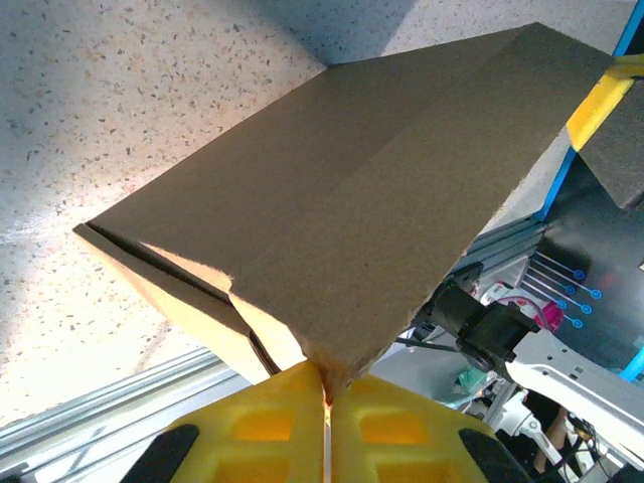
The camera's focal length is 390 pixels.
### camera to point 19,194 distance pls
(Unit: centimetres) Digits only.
20.7

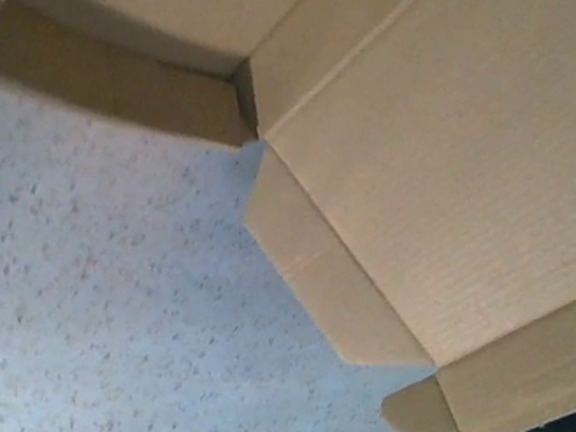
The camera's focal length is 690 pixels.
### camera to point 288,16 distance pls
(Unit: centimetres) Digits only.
33.1

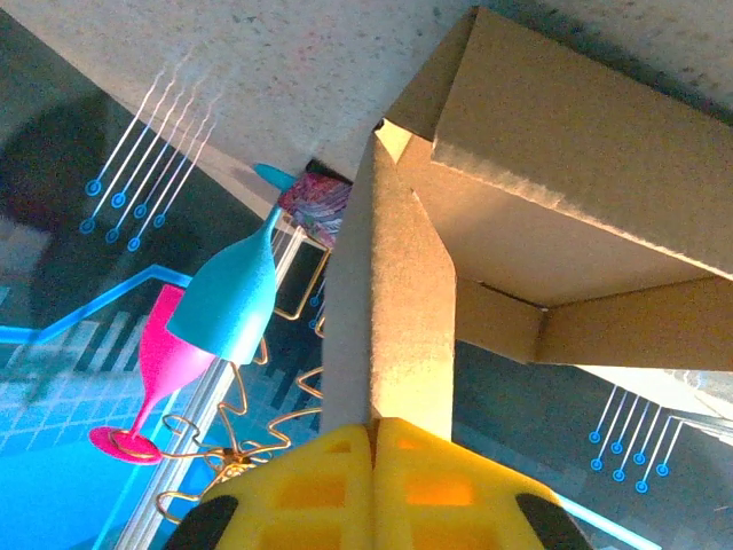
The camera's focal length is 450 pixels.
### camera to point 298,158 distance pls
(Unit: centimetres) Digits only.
32.9

